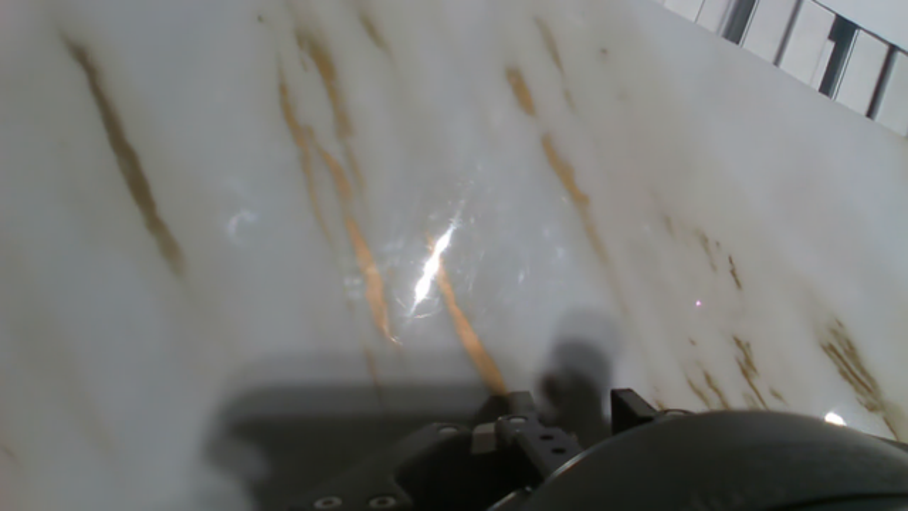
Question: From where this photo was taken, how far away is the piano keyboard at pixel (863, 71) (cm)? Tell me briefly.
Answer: 26.7 centimetres.

